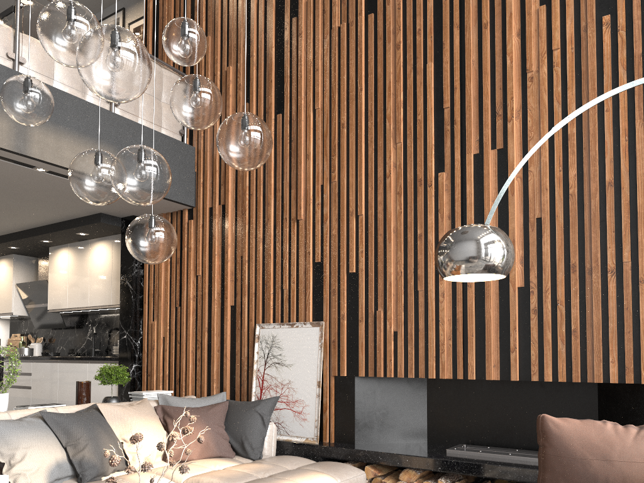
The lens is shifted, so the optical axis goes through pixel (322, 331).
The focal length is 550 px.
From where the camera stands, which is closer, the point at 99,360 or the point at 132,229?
the point at 132,229

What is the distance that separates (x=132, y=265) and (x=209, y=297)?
1060 millimetres

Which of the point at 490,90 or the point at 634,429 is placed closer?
the point at 634,429

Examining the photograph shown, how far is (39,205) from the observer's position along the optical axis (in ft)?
17.8

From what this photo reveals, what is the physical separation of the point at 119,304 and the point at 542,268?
4532 mm

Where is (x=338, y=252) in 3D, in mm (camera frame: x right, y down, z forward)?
(138, -650, 4550)

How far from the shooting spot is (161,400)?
4.48 m

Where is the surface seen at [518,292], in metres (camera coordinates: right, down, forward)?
(1.34, -0.26, 3.74)

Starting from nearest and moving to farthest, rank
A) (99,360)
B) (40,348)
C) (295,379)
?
1. (295,379)
2. (99,360)
3. (40,348)

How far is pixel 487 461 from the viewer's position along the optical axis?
3722mm

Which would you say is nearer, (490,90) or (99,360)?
(490,90)

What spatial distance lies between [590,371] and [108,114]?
426 centimetres

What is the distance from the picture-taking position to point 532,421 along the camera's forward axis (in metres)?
4.08

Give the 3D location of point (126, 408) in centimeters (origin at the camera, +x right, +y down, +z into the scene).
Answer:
(-141, 56, 397)

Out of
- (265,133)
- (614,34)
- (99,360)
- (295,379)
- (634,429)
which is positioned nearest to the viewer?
(265,133)

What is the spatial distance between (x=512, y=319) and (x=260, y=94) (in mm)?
3100

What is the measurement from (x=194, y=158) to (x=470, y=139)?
2823mm

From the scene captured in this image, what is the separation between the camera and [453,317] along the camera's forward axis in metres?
3.98

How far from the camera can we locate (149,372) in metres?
5.76

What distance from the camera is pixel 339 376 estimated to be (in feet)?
14.8

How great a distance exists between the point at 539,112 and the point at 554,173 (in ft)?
1.42

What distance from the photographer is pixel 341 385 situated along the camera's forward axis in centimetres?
451

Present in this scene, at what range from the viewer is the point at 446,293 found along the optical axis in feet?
13.2
